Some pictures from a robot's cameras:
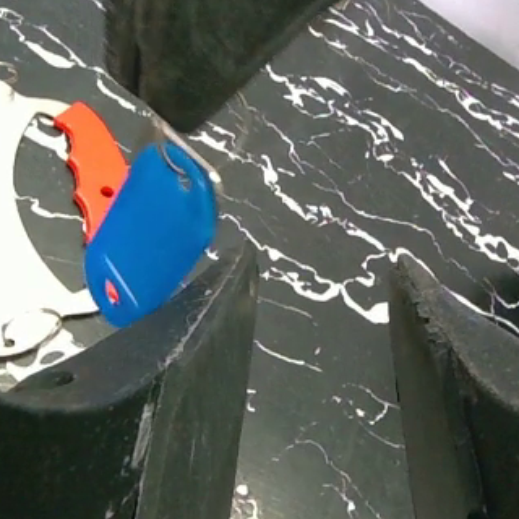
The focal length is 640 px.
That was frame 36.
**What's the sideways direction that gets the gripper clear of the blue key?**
right

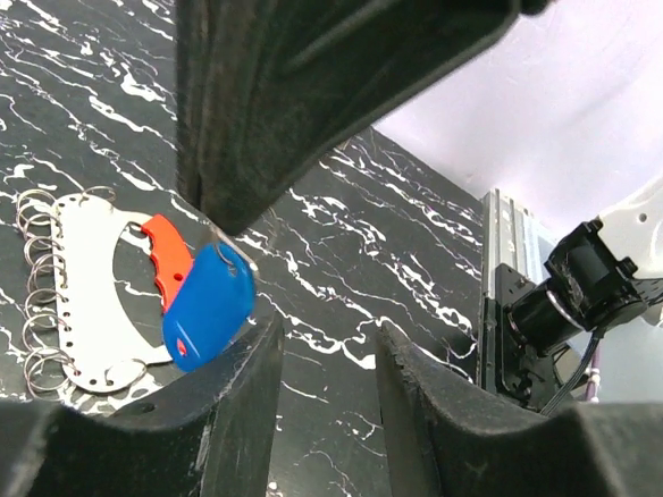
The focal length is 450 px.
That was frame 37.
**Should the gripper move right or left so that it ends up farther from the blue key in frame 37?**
right

